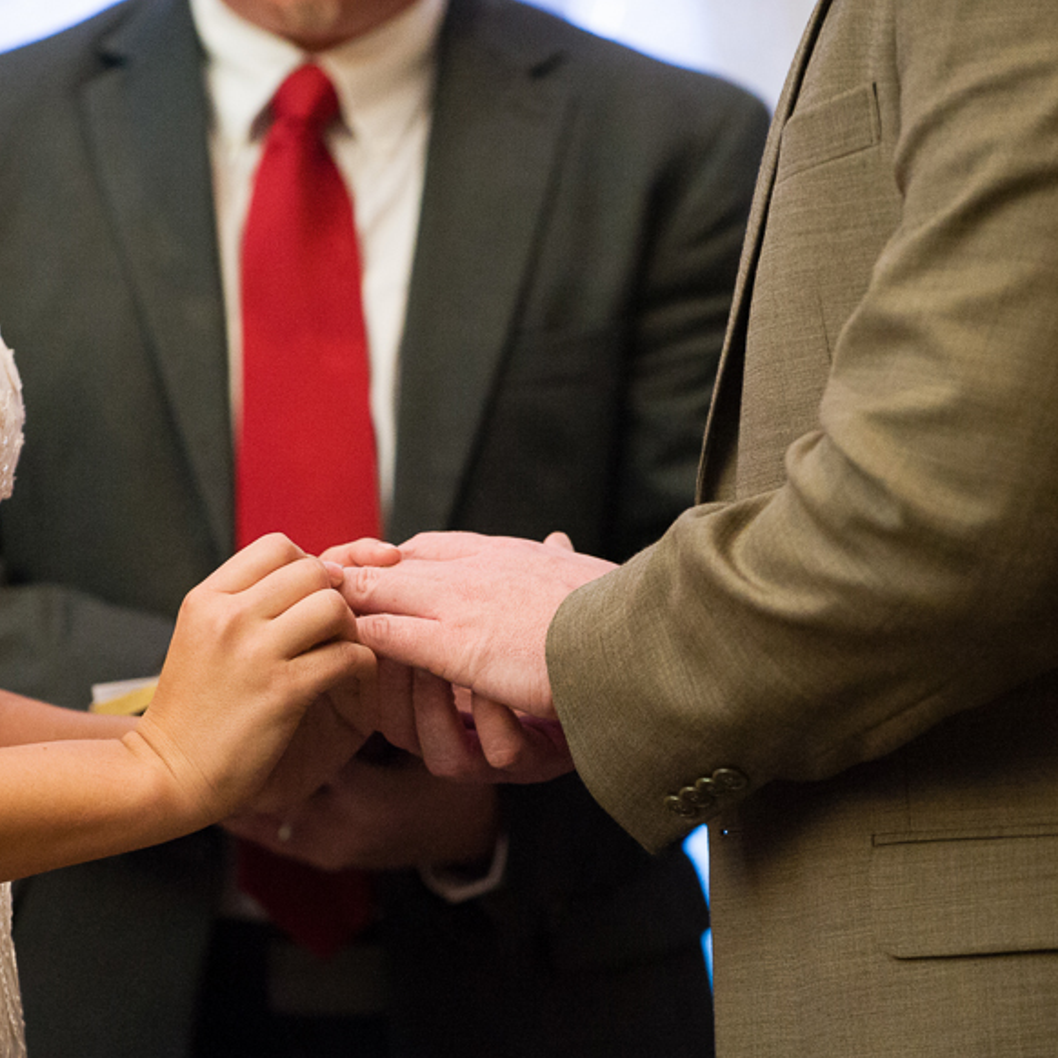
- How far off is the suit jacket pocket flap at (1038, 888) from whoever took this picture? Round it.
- 1.0 m
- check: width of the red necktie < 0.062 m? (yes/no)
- No
